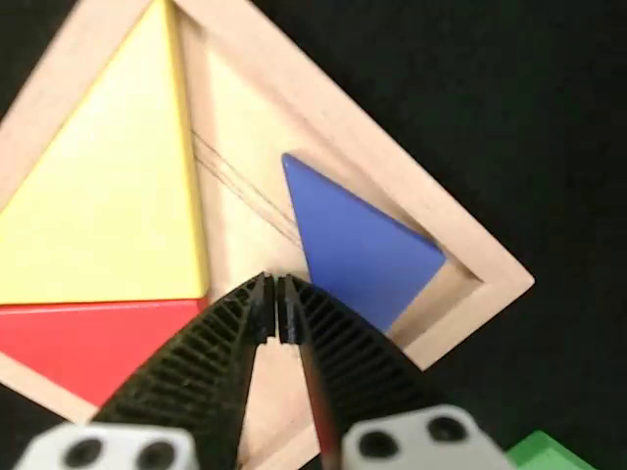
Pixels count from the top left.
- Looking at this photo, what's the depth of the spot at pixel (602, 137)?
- That's 11.3 centimetres.
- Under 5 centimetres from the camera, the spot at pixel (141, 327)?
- No.
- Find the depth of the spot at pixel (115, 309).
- About 11.6 centimetres.
